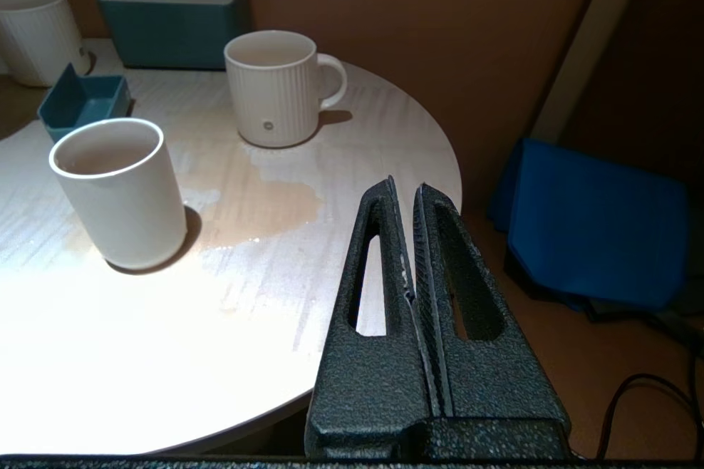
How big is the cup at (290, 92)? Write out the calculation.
True size ≈ 12.7 cm
Endpoints: (278, 31), (300, 142)
Size in pixels = √((300 - 278)² + (142 - 31)²) = 113 px
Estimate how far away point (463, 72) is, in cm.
78.4
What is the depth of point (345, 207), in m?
0.439
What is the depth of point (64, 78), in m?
0.508
